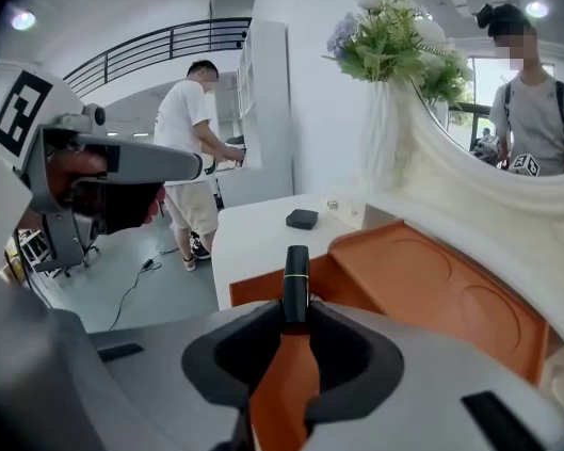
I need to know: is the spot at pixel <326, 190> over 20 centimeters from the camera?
Yes.

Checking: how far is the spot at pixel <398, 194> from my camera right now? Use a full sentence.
The spot at pixel <398, 194> has a depth from the camera of 28.0 centimeters.

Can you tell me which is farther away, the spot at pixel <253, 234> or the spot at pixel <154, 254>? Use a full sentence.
Looking at the spot at pixel <253, 234> and the spot at pixel <154, 254>, the one further back is the spot at pixel <154, 254>.

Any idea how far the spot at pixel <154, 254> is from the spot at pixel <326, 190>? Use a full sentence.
The estimated distance from the spot at pixel <326, 190> to the spot at pixel <154, 254> is 204.7 centimeters.

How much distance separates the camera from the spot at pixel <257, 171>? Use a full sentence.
The spot at pixel <257, 171> lies at roughly 119.3 centimeters from the camera.

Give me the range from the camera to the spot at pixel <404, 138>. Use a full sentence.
The z-distance from the camera to the spot at pixel <404, 138> is 25.3 centimeters.

